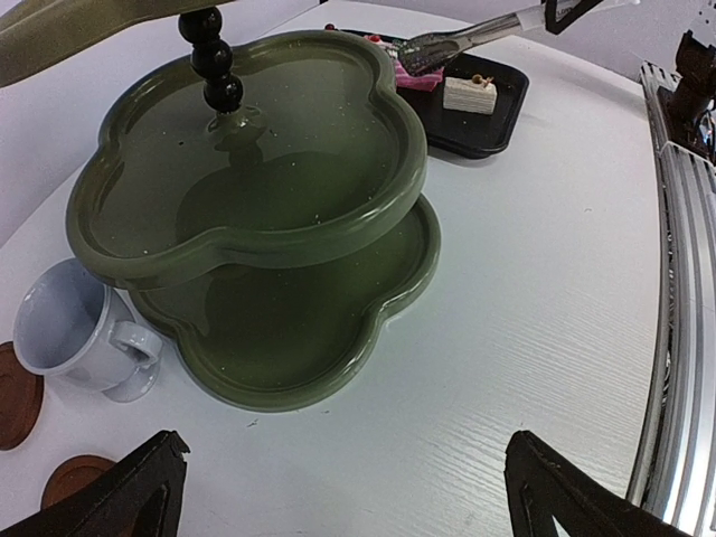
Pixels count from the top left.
To be level with the white cup at (78, 329), the gripper must still advance 136 mm.
The side offset from the fingertips to the white cup at (78, 329) works out to 211 mm left.
